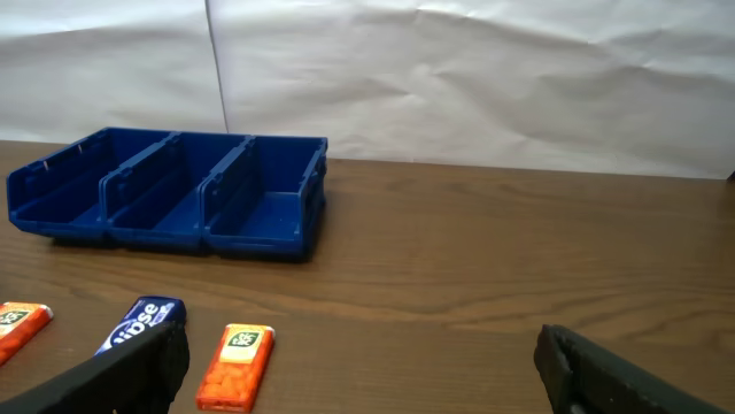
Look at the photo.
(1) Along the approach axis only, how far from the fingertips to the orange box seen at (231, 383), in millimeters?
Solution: approximately 93 mm
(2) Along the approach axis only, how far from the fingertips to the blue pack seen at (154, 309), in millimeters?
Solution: approximately 148 mm
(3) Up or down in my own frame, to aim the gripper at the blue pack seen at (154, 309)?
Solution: down
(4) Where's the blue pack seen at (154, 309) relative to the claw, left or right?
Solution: left
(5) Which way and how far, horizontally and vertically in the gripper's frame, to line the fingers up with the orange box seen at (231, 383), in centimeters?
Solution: 9.3 cm left, then 15.0 cm down
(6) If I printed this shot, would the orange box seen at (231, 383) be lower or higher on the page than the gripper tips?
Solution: lower
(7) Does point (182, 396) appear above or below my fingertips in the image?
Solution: below
